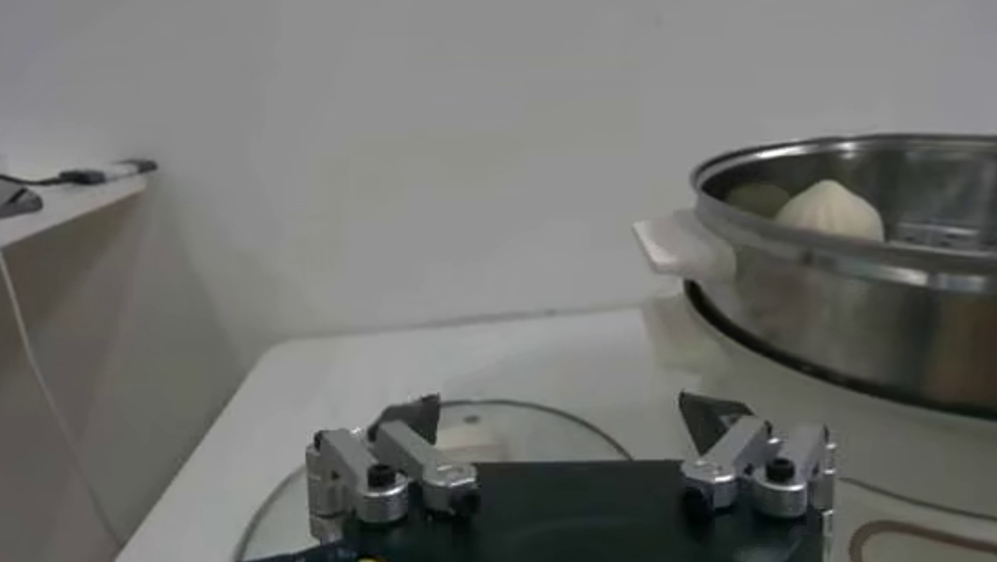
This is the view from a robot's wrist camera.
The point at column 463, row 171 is 180 millimetres above the table.
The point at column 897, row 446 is 123 millimetres above the table.
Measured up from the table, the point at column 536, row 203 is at 136 millimetres.
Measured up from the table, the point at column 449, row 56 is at 301 millimetres.
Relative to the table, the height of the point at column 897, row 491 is 96 millimetres.
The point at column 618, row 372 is 0 millimetres above the table.
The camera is 310 millimetres above the table.
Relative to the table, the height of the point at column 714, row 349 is 140 millimetres.
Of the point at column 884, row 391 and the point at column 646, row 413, the point at column 646, row 413 is lower.
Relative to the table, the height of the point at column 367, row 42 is 321 millimetres.
